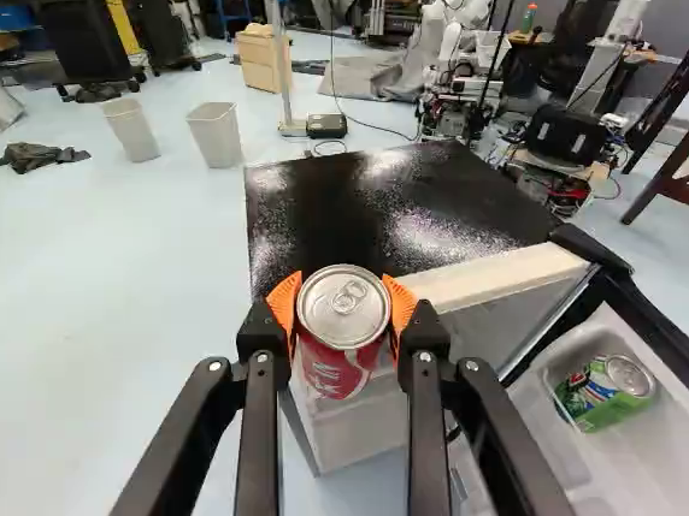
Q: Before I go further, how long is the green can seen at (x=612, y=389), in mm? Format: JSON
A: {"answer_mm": 108}
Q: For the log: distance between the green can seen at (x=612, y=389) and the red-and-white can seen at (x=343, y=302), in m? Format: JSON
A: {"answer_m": 0.363}
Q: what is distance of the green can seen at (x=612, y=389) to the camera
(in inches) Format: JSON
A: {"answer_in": 12.6}
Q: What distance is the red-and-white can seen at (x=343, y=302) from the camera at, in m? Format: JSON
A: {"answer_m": 0.172}
